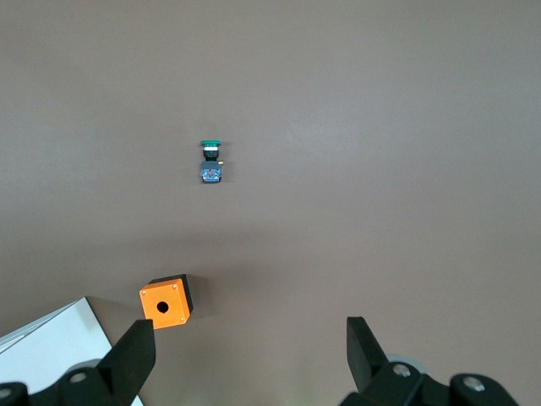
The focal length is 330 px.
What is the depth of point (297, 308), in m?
0.669
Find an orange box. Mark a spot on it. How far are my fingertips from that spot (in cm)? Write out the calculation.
Where the fingertips would meet: pixel (250, 323), depth ≈ 16.4 cm
Orange box: pixel (166, 299), depth ≈ 60.1 cm
Ahead = object depth - fingertip depth = 60.1 - 16.4 = 43.7 cm
Right of the fingertips ≈ -18.5 cm
Down from the fingertips ≈ 11.6 cm
Distance = √(ahead² + right² + down²) = √(43.7² + (-18.5)² + 11.6²) = 48.9 cm
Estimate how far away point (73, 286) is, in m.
0.663
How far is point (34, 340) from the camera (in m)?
0.495
